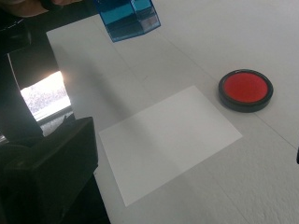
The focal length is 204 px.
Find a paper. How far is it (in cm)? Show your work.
Pixel: (167, 137)
Endpoints: (112, 169), (217, 109)
Span in pixels = sqrt((217 - 112)^2 + (169 - 109)^2) = 121 px
Real span: about 14.6 cm
Distance = focal length * real span / span in pixels = 204 * 14.6 / 121 = 24.6 cm
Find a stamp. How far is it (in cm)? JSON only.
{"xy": [127, 17], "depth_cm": 16.0}
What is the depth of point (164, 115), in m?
0.269
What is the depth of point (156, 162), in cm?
22.8
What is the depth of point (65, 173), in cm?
6.0
